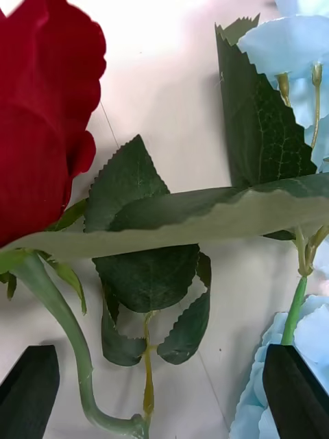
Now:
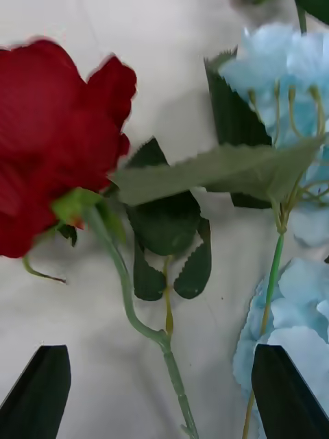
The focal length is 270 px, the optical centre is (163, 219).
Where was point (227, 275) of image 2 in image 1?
[228, 319]
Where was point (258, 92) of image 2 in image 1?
[291, 79]
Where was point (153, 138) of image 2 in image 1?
[138, 136]
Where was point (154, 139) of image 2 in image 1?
[138, 138]
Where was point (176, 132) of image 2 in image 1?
[170, 129]
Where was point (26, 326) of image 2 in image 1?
out of view
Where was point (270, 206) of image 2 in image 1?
[293, 238]
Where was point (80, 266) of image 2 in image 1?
[25, 320]
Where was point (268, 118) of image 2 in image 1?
[302, 118]
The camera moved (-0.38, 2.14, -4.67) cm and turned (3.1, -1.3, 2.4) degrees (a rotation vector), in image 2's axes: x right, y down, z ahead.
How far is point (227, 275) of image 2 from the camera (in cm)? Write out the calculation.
Match in image 1: (228, 319)
Lens distortion: small
With the camera's turn undone = (228, 319) rotated by (-3.1, 1.3, -2.4) degrees = (241, 334)
Shift in y = 334 - 275 = 59 px
Pixels from centre = 334 - 219 = 115 px
Depth = (focal length × move down - pixels from centre × move ahead) / shift = (270 × 2.14 - 115 × (-4.67)) / 59 = (577.8 - (-537.05)) / 59 = 1114.85 / 59 = 18.9 cm
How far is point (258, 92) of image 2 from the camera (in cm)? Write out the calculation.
Match in image 1: (291, 79)
Lens distortion: small
With the camera's turn undone = (291, 79) rotated by (-3.1, 1.3, -2.4) degrees = (289, 90)
Shift in x = 289 - 258 = 31 px
Pixels from centre = 289 - 163 = 126 px
Depth = (focal length × move right - pixels from centre × move ahead) / shift = (270 × (-0.38) - 126 × (-4.67)) / 31 = (-102.6 - (-588.42)) / 31 = 485.82 / 31 = 15.7 cm
